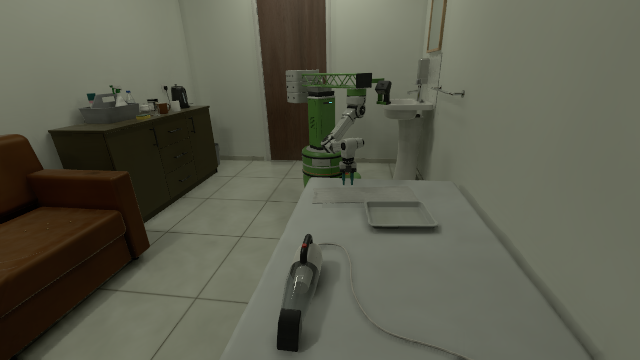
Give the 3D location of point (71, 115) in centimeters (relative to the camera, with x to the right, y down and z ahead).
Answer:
(-187.4, -48.6, 211.9)

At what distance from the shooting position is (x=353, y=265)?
1.08m

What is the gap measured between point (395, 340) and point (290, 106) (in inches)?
123.80

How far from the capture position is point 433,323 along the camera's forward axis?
0.83 meters

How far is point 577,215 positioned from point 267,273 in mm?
1013

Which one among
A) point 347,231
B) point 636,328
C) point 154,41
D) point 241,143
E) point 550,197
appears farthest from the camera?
point 241,143

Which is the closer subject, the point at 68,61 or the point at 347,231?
the point at 347,231

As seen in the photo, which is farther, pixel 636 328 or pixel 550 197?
pixel 550 197

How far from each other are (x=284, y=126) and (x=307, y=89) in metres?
1.26

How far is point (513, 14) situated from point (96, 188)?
2.31m

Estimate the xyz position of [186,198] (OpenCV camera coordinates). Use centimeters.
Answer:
(-131.1, 18.2, 276.0)

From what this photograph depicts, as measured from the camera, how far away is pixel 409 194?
5.442 ft

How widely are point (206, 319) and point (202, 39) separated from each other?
3240 millimetres

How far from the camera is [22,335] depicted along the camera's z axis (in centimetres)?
121.0

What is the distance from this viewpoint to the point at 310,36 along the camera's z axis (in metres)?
3.22

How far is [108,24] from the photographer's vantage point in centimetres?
240.2

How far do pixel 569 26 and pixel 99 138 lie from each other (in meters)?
2.53

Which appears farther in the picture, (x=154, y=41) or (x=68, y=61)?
(x=154, y=41)

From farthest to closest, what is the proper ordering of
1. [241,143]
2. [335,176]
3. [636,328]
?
[241,143] > [335,176] > [636,328]

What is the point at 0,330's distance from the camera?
3.725 feet

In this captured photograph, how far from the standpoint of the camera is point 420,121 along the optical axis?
8.959ft

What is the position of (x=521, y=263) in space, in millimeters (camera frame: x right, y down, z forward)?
(796, 330, 1111)

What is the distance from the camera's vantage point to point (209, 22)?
332.2 cm
